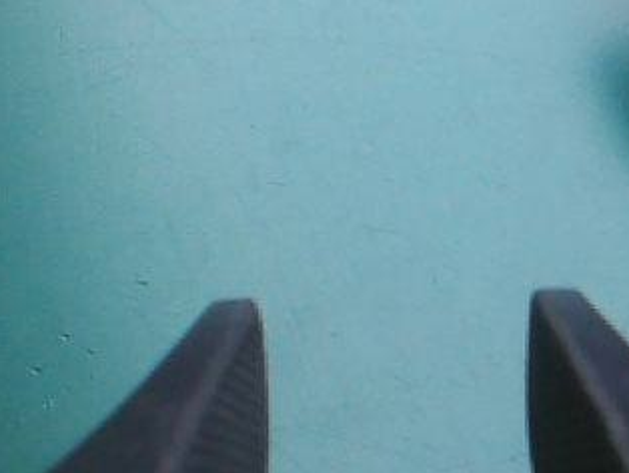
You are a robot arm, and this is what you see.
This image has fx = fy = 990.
[INFO] depth at the surface at <371, 369>: 34.0 centimetres
[INFO] the surface at <37, 203> z-depth: 36.4 centimetres
[INFO] the surface at <389, 163> to the surface at <169, 427> dist: 29.4 centimetres
[INFO] depth at the surface at <227, 95>: 39.0 centimetres
